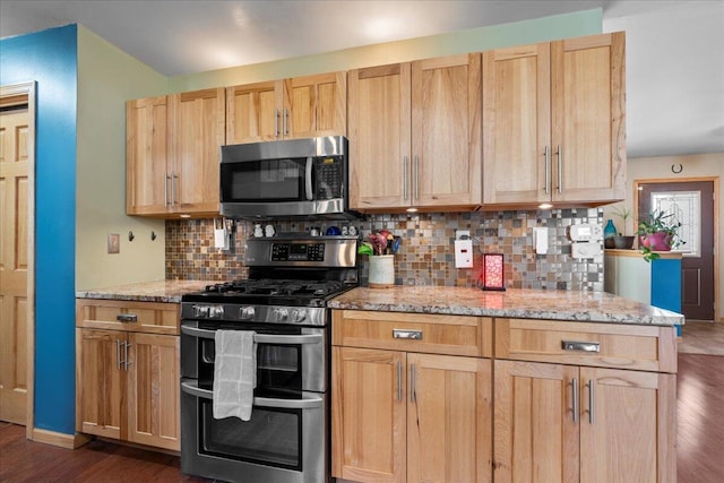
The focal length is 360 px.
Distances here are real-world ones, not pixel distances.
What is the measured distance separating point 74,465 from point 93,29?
2.54m

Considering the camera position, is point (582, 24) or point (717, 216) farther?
point (717, 216)

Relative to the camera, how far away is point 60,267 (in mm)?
2178

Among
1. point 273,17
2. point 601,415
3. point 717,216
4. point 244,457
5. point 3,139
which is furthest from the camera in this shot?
point 717,216

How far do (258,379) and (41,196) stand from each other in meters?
1.82

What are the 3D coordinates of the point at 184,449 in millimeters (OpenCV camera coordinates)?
(-892, 1048, 1835)

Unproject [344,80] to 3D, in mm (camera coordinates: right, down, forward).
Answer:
(-100, -920, 2086)

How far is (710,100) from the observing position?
11.8 feet

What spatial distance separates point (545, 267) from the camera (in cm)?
212

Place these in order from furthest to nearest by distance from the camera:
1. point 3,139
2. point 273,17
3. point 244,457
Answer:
point 3,139 > point 273,17 > point 244,457

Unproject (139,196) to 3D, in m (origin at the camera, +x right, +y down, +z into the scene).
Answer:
(-1.51, -0.31, 2.47)

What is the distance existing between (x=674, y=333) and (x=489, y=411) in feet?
2.44

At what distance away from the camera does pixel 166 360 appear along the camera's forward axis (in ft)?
6.38

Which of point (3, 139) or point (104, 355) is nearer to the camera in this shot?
point (104, 355)

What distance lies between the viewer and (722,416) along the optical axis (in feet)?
8.19

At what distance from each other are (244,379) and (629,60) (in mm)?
3512

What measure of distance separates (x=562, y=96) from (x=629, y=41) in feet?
4.39

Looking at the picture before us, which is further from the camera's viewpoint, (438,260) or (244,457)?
(438,260)

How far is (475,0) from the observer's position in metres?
1.96

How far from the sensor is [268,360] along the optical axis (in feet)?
5.73

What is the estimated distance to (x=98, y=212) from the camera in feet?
7.54

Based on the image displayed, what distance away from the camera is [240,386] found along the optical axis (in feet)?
5.57

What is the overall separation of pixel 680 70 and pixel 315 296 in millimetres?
3539
